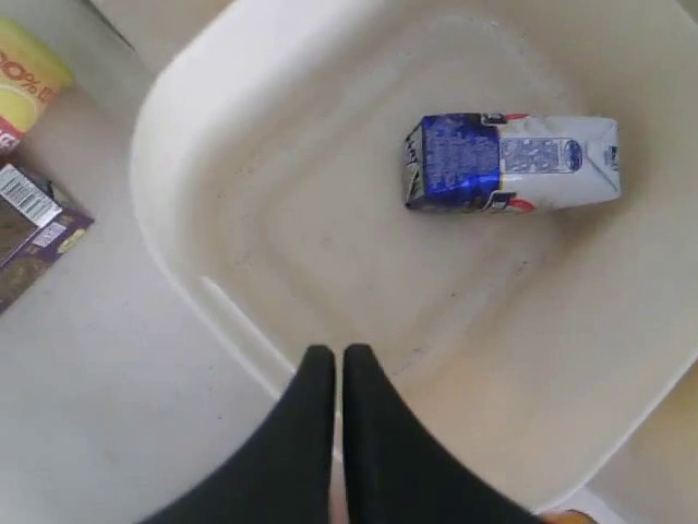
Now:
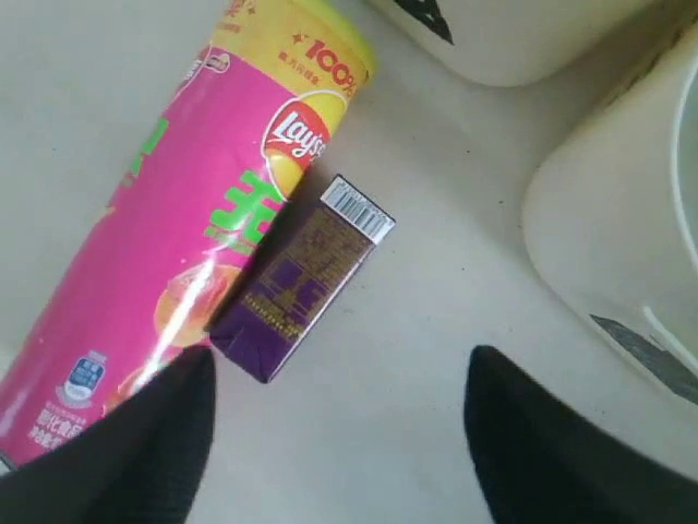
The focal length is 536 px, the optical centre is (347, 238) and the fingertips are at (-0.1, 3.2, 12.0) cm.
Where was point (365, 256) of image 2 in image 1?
[31, 238]
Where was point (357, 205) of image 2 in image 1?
[23, 190]
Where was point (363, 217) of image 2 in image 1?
[28, 202]
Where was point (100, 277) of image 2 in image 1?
out of view
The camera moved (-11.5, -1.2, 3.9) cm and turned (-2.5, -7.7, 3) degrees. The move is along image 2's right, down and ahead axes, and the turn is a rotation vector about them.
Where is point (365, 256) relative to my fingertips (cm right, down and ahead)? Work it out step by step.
Same point in image 1: (31, 238)
Lens distortion: small
With the camera's turn undone = (31, 238) rotated by (2.5, 7.7, -3) degrees = (121, 229)
Shift in x = 121 − 365 = -244 px
Pixels from centre = 121 − 347 = -226 px
Depth = (focal length × move right − pixels from centre × move ahead) / shift = (536 × (-11.5) − (-226) × 3.9) / (-244) = (-6164 − (-881.4)) / (-244) = -5282.6 / (-244) = 21.7 cm
Right of the camera = (x − centre x) × depth / focal length = (365 − 347) × 21.7 / 536 = 0.7 cm
Down from the camera = (y − centre y) × depth / focal length = (256 − 238) × 21.7 / 536 = 0.7 cm
Offset = (right, down, depth) − fingertips = (0.7, 0.7, 21.7) − (-0.1, 3.2, 12.0) = (0.8, -2.5, 9.7) cm
Between the fingers? no
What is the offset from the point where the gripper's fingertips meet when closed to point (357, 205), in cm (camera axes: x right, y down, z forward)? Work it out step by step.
Same point in image 1: (23, 190)
Lens distortion: small
With the camera's turn undone = (23, 190) rotated by (2.5, 7.7, -3) degrees = (111, 185)
Shift in x = 111 − 357 = -246 px
Pixels from centre = 111 − 347 = -236 px
Depth = (focal length × move right − pixels from centre × move ahead) / shift = (536 × (-11.5) − (-236) × 3.9) / (-246) = (-6164 − (-920.4)) / (-246) = -5243.6 / (-246) = 21.3 cm
Right of the camera = (x − centre x) × depth / focal length = (357 − 347) × 21.3 / 536 = 0.4 cm
Down from the camera = (y − centre y) × depth / focal length = (205 − 238) × 21.3 / 536 = -1.3 cm
Offset = (right, down, depth) − fingertips = (0.4, -1.3, 21.3) − (-0.1, 3.2, 12.0) = (0.5, -4.5, 9.3) cm
Between the fingers? no
